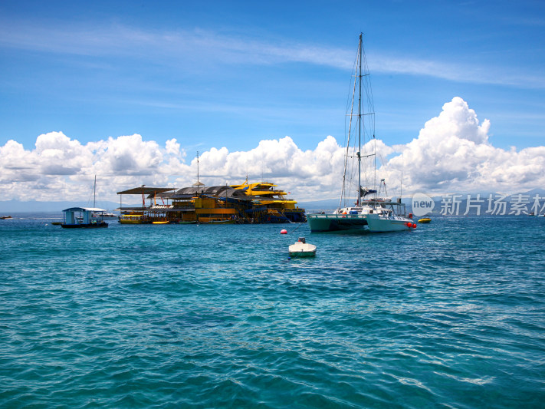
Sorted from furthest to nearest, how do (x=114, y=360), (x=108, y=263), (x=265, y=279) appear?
(x=108, y=263), (x=265, y=279), (x=114, y=360)

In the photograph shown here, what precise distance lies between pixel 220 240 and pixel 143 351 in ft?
135

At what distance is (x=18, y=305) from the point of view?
15.8m

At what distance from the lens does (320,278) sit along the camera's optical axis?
2117 centimetres

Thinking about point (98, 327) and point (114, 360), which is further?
point (98, 327)

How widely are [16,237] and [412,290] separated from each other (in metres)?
63.0

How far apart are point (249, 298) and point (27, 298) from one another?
10.1 m

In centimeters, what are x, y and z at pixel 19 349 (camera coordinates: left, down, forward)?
(716, 411, 1071)

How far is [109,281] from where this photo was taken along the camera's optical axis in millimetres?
21504

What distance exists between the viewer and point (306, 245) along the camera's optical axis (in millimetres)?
30479

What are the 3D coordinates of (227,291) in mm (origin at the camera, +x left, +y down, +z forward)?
(2182, 4235, 18217)

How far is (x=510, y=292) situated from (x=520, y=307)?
9.32 ft

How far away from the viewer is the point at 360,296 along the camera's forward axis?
1666cm

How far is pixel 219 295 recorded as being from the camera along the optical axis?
17.5 meters

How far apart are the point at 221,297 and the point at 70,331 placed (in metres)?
6.35

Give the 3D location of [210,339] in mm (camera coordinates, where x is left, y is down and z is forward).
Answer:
(1841, 4012, 11191)

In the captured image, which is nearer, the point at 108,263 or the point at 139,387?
the point at 139,387

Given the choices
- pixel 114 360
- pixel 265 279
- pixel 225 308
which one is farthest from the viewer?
pixel 265 279

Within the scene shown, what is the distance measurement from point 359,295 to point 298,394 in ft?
31.7

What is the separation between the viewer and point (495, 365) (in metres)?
9.15

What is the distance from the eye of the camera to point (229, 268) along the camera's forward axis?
26.2m

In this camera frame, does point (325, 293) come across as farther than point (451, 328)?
Yes

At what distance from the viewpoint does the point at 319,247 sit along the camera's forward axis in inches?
1495
